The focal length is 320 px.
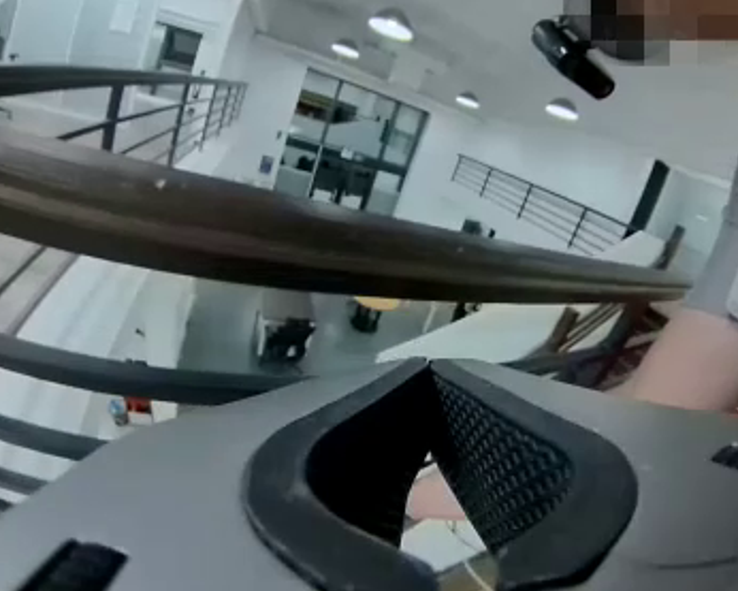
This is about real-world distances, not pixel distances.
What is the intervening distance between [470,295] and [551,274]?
0.507 feet

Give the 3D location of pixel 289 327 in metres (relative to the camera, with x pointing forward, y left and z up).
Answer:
(4.777, 1.140, -0.475)

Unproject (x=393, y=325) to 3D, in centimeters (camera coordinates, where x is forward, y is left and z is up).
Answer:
(735.7, -53.5, -67.3)

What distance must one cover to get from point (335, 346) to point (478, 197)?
5313mm

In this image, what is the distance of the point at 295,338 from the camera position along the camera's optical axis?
4897mm

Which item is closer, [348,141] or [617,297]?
[617,297]

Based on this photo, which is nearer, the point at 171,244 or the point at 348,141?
the point at 171,244

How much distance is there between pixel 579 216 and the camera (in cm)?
548.9

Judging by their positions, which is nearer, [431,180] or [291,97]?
[291,97]

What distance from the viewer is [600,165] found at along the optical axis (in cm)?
494.3

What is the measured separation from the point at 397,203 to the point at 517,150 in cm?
393.0

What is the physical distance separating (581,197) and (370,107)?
19.326 feet

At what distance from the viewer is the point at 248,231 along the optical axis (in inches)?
11.38

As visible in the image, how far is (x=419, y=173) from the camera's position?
8972 mm

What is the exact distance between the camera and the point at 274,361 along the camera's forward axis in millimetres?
5249

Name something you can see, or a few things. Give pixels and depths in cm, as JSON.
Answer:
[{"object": "handrail", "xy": [156, 216], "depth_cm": 25.7}]

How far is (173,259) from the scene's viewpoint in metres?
0.280

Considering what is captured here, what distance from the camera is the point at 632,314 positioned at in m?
0.706
